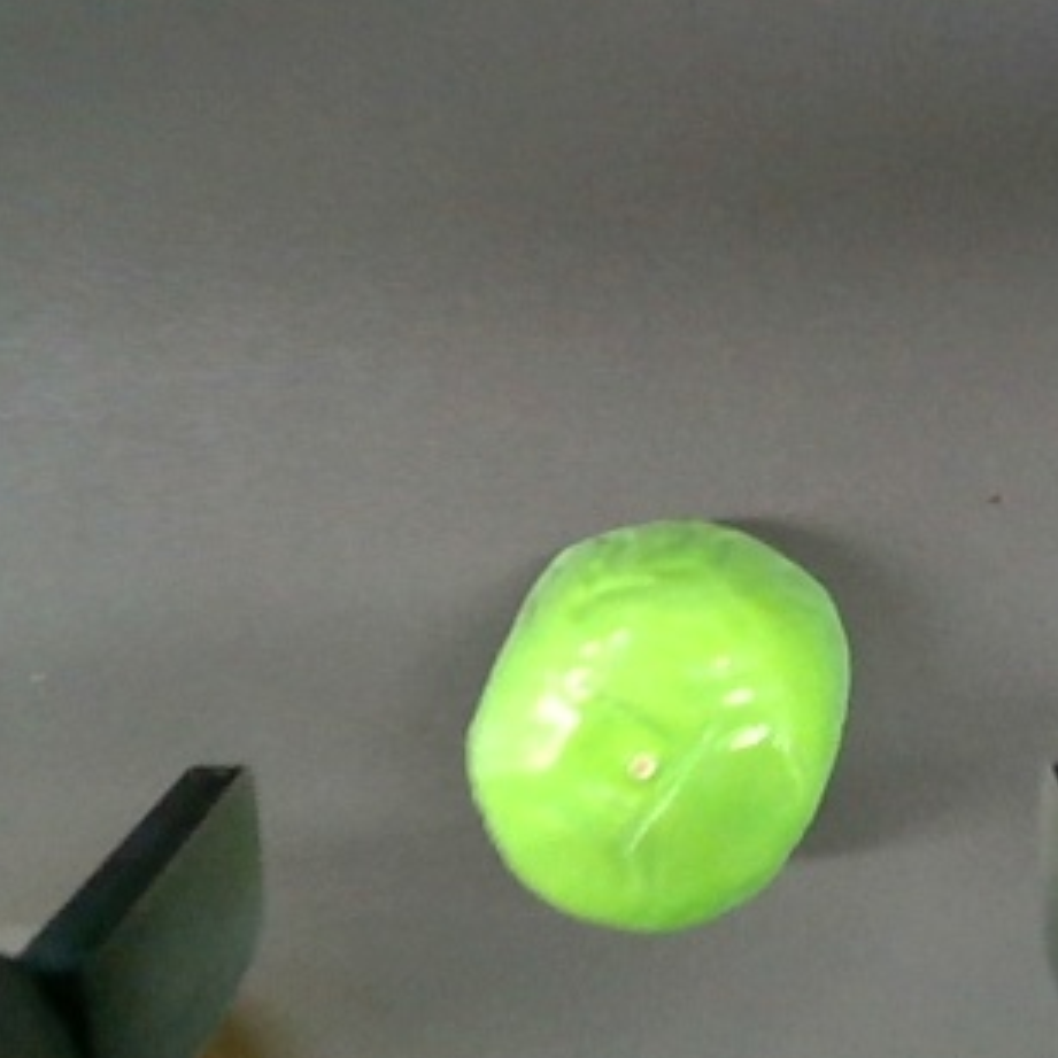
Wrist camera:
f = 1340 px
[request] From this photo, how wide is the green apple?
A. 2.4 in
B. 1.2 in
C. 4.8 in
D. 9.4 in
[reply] A. 2.4 in
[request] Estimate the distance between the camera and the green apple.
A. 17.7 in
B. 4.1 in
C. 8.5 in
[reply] C. 8.5 in
